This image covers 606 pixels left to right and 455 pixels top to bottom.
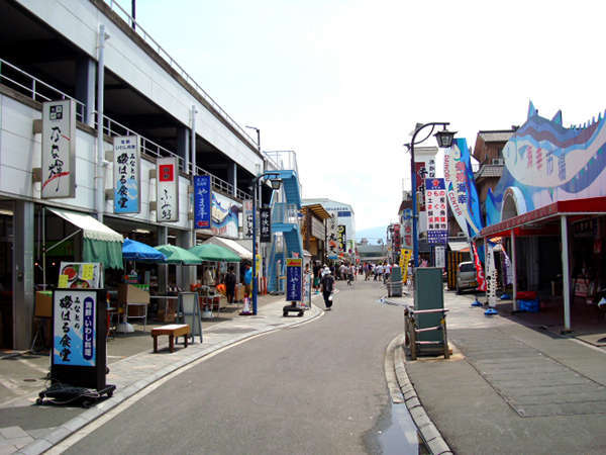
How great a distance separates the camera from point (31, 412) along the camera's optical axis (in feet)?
22.9

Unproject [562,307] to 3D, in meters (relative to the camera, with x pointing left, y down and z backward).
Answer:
(-8.54, 2.65, -17.50)

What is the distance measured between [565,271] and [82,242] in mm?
11826

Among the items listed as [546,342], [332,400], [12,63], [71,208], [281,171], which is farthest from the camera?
[281,171]

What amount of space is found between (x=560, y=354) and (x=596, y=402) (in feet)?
11.3

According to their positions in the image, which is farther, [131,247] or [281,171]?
[281,171]

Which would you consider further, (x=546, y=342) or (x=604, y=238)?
(x=604, y=238)

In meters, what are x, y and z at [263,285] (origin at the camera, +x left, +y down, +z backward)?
(2.52, 3.67, -33.56)

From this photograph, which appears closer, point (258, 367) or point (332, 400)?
point (332, 400)

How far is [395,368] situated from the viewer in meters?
9.93

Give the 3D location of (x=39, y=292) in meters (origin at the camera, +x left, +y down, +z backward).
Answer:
(5.80, 1.44, -11.70)

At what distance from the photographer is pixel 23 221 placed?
11.7 meters

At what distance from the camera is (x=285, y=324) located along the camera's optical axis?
59.2 ft

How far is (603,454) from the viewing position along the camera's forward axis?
4840mm

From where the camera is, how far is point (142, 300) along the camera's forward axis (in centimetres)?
1547

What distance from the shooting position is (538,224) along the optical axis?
17922 millimetres

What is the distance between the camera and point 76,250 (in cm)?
1405

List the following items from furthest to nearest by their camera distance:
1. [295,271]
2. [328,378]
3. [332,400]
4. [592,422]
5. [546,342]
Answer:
[295,271] → [546,342] → [328,378] → [332,400] → [592,422]

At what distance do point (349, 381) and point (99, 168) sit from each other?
1006 cm

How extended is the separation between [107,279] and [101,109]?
6.21 m

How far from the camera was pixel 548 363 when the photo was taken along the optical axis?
888 cm

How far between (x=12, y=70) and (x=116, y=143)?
16.8 feet

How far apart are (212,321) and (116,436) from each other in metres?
12.8
